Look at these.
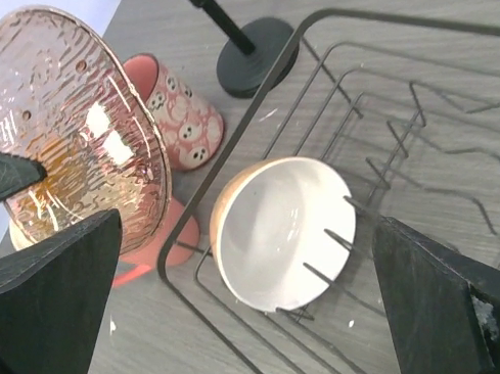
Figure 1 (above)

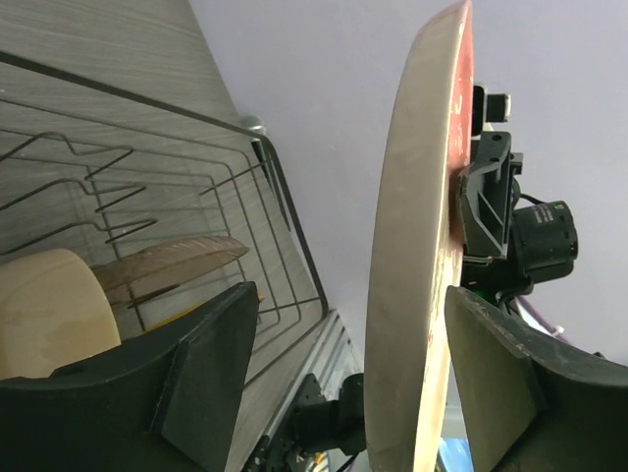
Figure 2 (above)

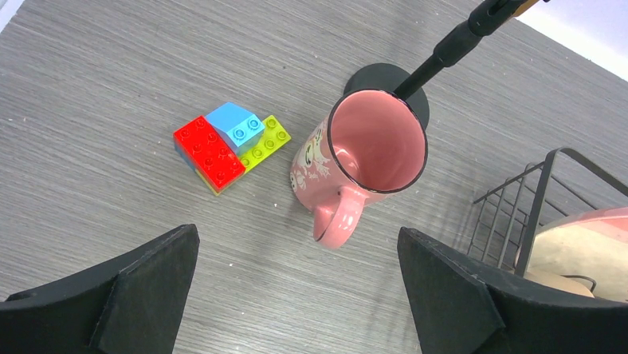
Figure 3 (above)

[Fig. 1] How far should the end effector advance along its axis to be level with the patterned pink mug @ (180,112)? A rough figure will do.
The along-axis distance from the fingertips to the patterned pink mug @ (180,112) works out to 10 in.
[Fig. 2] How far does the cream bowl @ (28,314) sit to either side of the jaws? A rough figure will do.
The lateral offset of the cream bowl @ (28,314) from the gripper fingertips is 6 in to the left.
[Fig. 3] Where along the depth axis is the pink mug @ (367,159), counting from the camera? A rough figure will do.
Relative to the camera, the pink mug @ (367,159) sits at a depth of 14 in.
